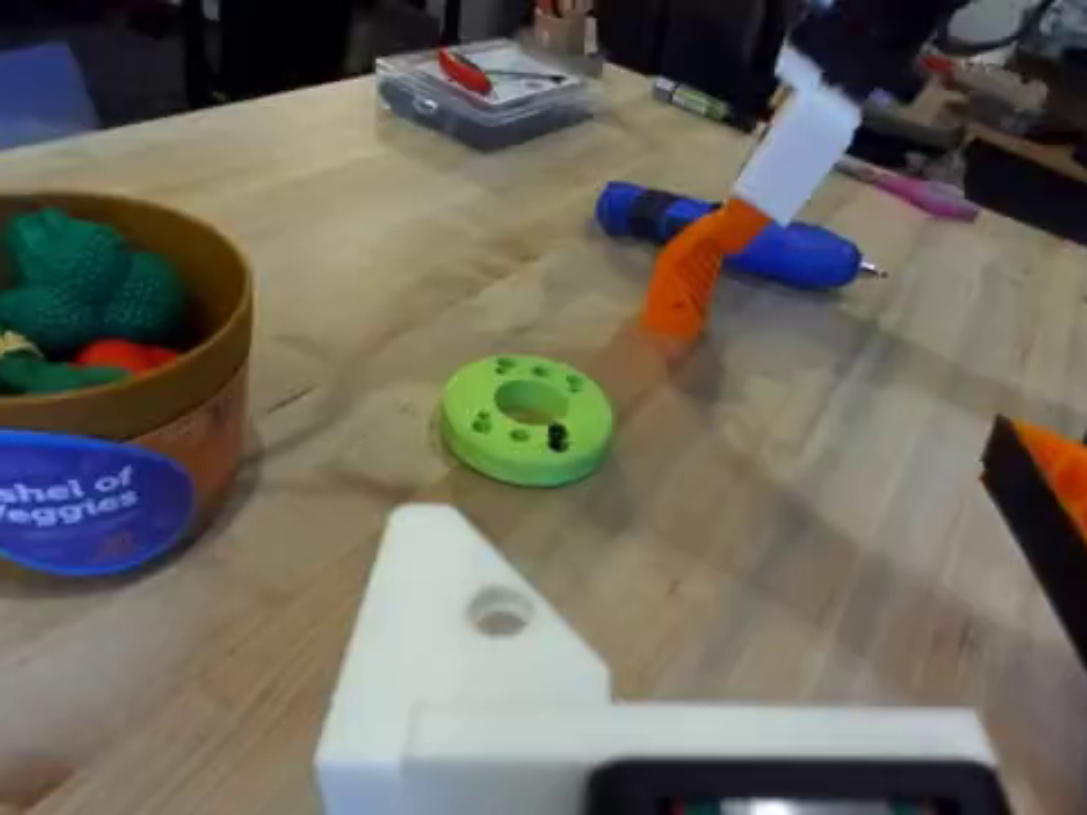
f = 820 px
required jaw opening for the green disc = 86 millimeters.
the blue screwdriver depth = 617 millimeters.
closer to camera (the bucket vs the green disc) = The bucket.
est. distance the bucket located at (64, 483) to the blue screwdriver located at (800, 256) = 496 millimeters.
